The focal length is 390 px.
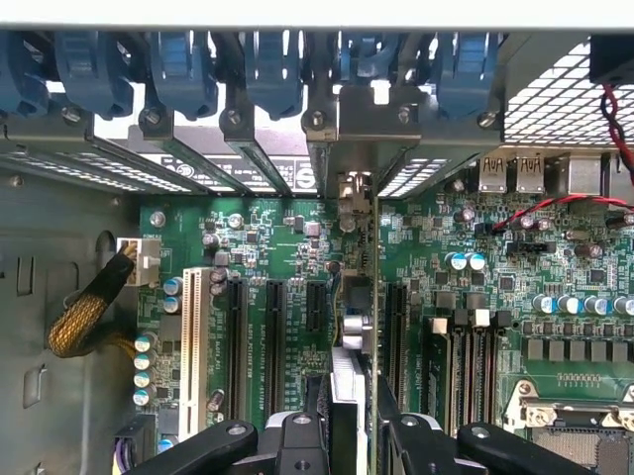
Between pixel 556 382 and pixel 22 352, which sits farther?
pixel 556 382

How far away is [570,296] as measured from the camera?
199mm

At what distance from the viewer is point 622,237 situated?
19.9cm

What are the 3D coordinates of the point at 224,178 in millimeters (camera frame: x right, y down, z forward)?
(-38, -27, 163)

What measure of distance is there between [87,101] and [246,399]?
165 mm

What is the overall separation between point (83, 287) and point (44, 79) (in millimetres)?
111

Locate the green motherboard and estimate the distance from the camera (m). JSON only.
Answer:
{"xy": [495, 296], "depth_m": 0.201}

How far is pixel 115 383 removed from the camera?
7.80 inches

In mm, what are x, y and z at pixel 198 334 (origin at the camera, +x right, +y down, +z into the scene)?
(-59, 47, 196)

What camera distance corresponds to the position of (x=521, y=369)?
20.0 cm

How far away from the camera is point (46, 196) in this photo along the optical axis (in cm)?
15.0

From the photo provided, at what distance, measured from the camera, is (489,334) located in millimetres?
194

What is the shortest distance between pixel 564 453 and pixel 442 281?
10.7 cm

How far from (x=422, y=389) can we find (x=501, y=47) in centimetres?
16.8

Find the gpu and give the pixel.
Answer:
(357,327)

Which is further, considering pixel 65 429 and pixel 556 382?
pixel 556 382

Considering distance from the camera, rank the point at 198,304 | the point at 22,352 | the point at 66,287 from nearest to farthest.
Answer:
the point at 22,352, the point at 66,287, the point at 198,304

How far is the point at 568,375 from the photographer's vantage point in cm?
19.9

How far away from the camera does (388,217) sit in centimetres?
20.4
